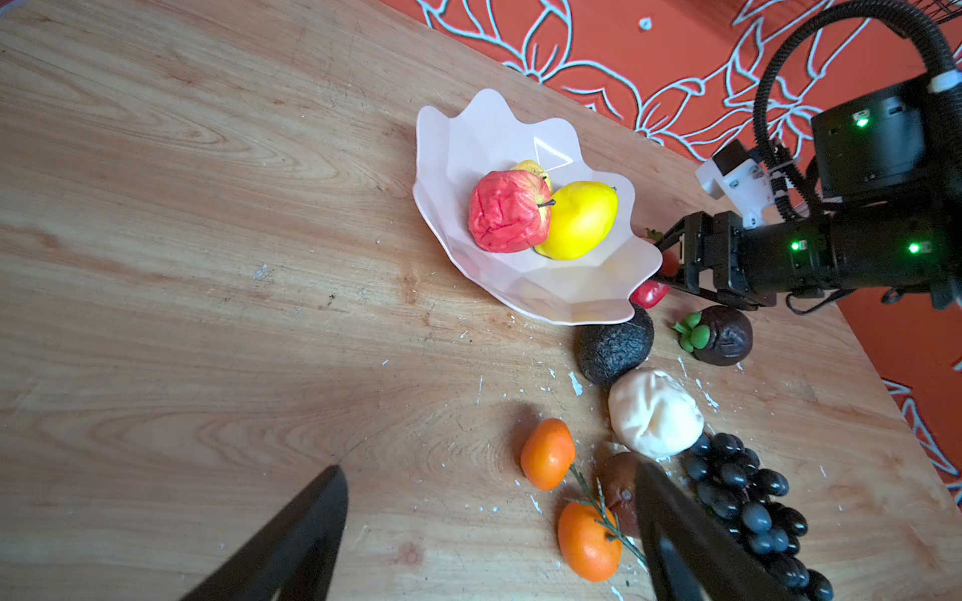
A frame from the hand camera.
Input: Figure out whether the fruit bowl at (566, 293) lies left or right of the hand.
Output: Right
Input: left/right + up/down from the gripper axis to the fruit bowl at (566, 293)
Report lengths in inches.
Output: Right 3.0in, then down 2.3in
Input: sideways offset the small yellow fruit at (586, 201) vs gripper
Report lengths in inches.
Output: Right 3.7in
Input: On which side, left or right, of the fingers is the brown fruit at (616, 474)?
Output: Right
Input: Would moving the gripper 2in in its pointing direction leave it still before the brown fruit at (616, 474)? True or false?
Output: True
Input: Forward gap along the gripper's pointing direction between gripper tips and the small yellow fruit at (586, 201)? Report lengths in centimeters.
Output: 25.2cm
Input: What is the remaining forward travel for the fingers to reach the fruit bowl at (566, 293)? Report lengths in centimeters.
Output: 22.2cm
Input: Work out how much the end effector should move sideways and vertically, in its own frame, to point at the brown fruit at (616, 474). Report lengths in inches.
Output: Right 3.6in, then down 5.1in
